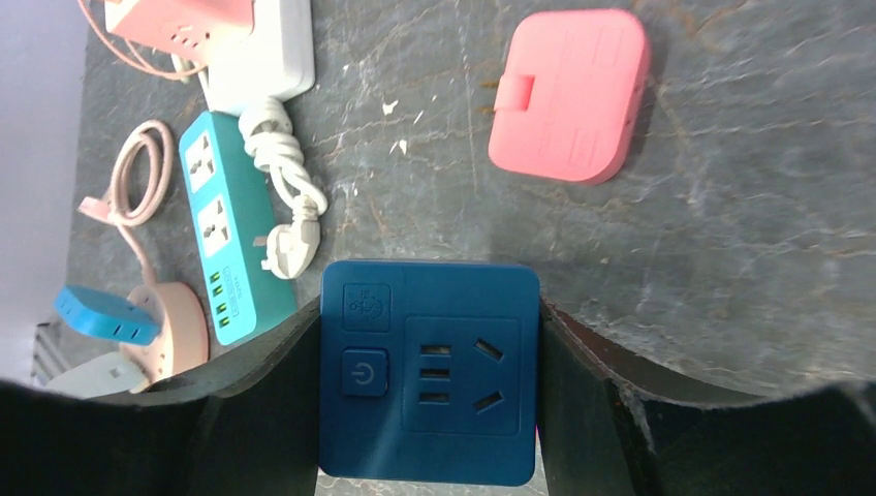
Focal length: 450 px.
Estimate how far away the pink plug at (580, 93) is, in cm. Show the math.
True size ≈ 5.8 cm
Endpoints: (501, 76), (638, 106)
Apparent size = √((638 - 501)² + (106 - 76)²) = 140 px
Distance from the camera = focal length × true size / apparent size = 450 × 5.8 / 140 = 18.6 cm
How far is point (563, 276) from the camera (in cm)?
19.2
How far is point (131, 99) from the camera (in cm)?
44.9
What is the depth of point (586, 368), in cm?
8.7
